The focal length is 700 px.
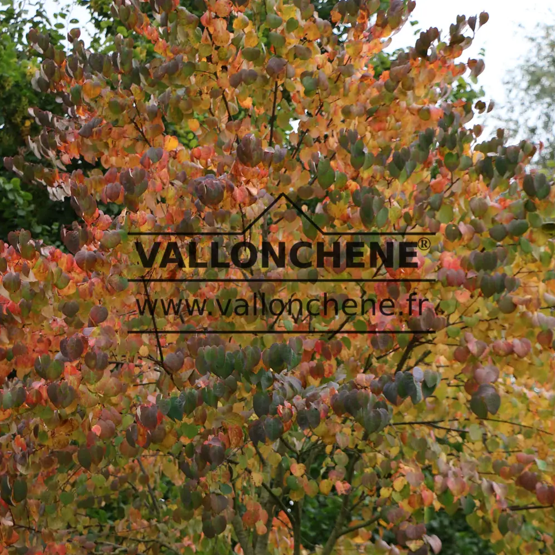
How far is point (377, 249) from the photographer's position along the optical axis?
2.69 m

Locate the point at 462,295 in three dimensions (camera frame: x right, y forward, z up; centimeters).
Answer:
(70, 266, -7)

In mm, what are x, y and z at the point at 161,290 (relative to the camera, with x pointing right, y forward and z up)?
(-484, 2928, -53)

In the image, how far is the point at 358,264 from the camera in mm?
2750

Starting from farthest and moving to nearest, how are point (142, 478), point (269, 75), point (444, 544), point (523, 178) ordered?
1. point (444, 544)
2. point (142, 478)
3. point (269, 75)
4. point (523, 178)

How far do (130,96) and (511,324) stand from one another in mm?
1944

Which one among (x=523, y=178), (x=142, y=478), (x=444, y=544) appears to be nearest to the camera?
(x=523, y=178)

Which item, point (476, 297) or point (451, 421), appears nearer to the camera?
point (476, 297)

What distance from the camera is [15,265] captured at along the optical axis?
2.85 meters

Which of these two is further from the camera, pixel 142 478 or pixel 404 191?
pixel 142 478

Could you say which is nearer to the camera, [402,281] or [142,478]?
[402,281]

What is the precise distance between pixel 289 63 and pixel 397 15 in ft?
1.99

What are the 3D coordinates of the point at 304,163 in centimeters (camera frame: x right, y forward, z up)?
(12, 308, 50)

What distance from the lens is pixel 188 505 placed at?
2.51 m

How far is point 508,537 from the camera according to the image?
2842mm

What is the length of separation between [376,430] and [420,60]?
5.52ft

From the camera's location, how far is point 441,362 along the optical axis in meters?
3.19

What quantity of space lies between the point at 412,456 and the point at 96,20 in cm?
682

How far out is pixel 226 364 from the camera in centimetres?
228

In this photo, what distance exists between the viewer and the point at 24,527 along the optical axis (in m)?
2.87

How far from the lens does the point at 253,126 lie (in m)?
3.63

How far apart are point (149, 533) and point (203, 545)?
48cm

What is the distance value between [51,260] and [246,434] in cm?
107
